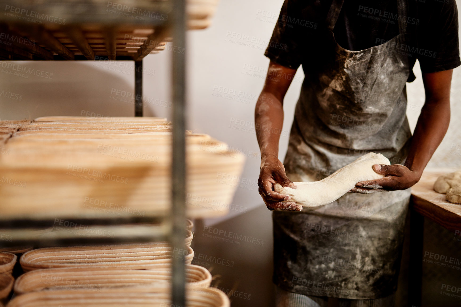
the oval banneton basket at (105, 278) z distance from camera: 0.731 metres
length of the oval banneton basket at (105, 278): 0.356 metres
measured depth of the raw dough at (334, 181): 1.050 metres
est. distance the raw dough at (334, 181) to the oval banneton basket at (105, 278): 0.612 metres
